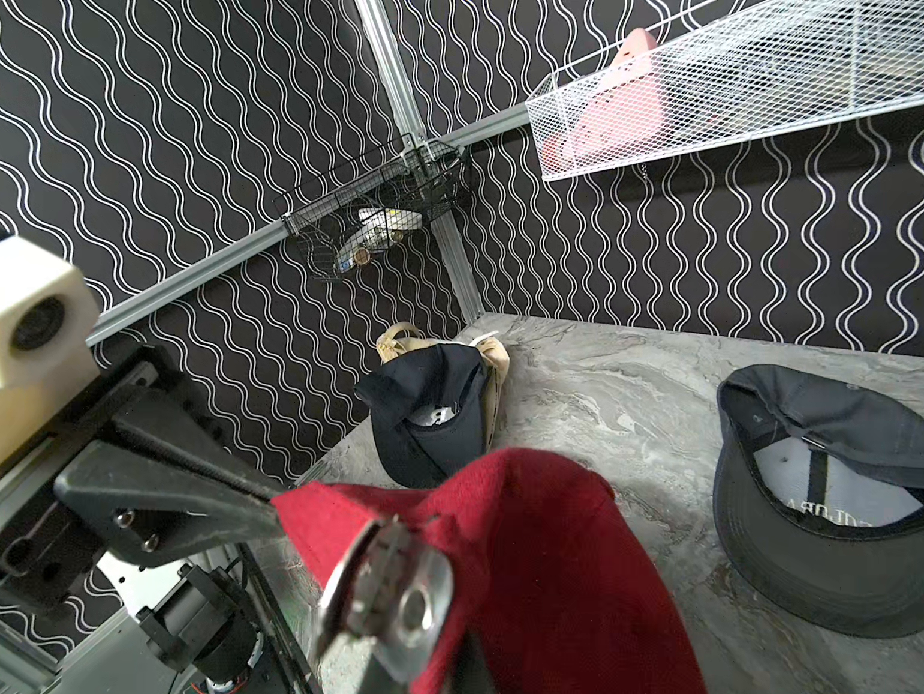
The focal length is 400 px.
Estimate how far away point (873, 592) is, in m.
0.329
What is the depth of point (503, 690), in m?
0.073
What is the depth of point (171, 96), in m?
0.628
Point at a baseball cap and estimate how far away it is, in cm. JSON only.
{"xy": [851, 502], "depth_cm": 39.1}
